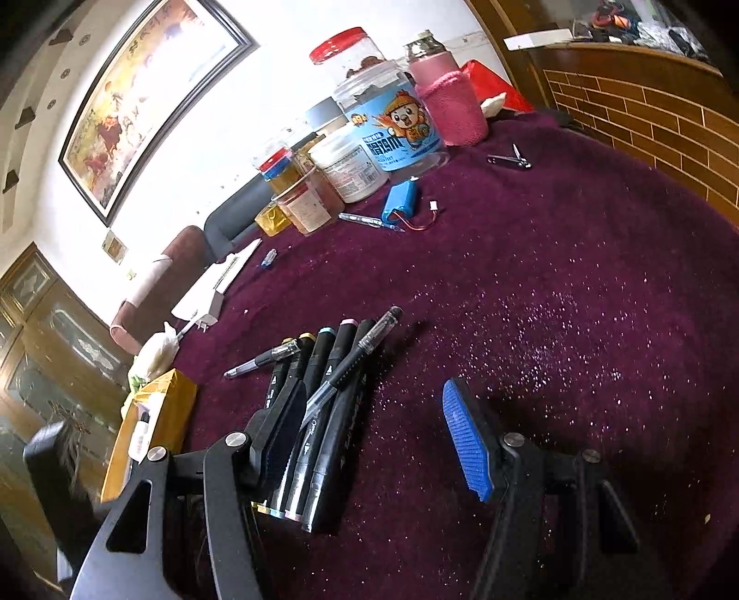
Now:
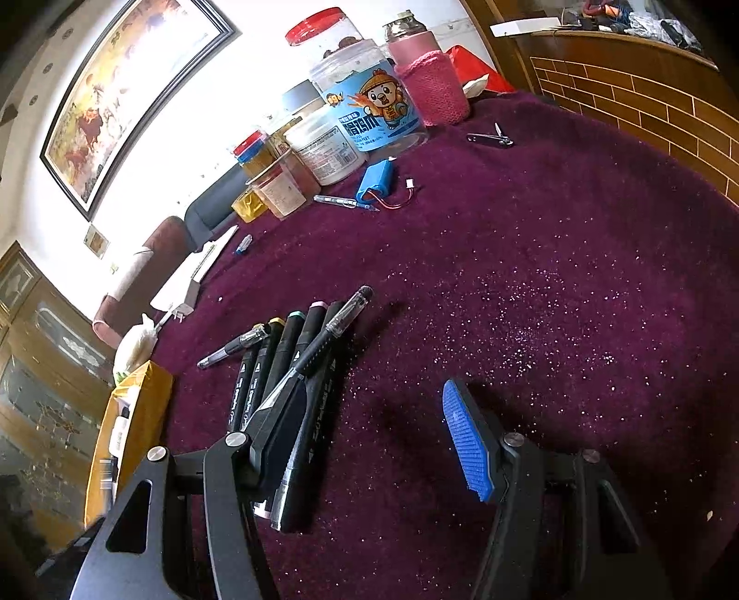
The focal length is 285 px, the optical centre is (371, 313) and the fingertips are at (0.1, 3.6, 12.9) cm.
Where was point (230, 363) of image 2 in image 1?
[258, 374]
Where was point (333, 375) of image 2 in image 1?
[364, 389]
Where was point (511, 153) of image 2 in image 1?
[528, 177]
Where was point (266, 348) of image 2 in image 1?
[297, 361]
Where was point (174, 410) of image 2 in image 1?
[198, 418]
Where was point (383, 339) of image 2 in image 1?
[410, 355]
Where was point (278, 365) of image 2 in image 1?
[310, 378]
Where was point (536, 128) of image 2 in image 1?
[553, 154]
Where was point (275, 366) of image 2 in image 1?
[307, 379]
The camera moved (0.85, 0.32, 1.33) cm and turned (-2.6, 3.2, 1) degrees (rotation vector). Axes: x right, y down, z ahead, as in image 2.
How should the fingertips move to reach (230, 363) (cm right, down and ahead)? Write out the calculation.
In image 1: (258, 374)
Lens distortion: too large to triangulate
Estimated depth ≈ 24.4 cm
Right of the camera ≈ -13.4 cm
Down from the camera ≈ 4.7 cm
Offset = (right, down, depth) - fingertips = (-13.4, 4.7, 24.4) - (0.1, 3.6, 12.9) = (-13.5, 1.1, 11.5) cm
Between the fingers? no
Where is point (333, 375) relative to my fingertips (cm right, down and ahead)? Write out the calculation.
In image 1: (364, 389)
Lens distortion: small
Corrected for the turn = (364, 389) rotated by (2.6, -3.2, -1) degrees = (349, 376)
Shift in x = 349 - 333 = 16 px
Pixels from centre = 349 - 371 = -22 px
Depth = (focal length × move right - pixels from centre × move ahead) / shift = (285 × 0.85 - (-22) × 1.33) / 16 = (242.25 - (-29.26)) / 16 = 271.51 / 16 = 17.0 cm
Right of the camera = (x - centre x) × depth / focal length = (333 - 371) × 17.0 / 285 = -2.3 cm
Down from the camera = (y - centre y) × depth / focal length = (375 - 313) × 17.0 / 285 = 3.7 cm
Offset = (right, down, depth) - fingertips = (-2.3, 3.7, 17.0) - (0.1, 3.6, 12.9) = (-2.4, 0.1, 4.1) cm
Between the fingers? no
